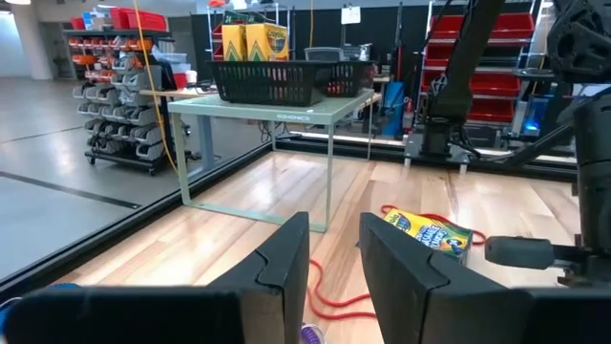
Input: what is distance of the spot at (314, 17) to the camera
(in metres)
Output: 3.79 m
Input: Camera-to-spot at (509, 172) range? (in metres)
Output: 0.59 m
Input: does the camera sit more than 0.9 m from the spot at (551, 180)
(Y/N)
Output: N
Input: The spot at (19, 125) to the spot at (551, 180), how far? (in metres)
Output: 5.37 m
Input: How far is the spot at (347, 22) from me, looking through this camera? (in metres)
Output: 3.58 m
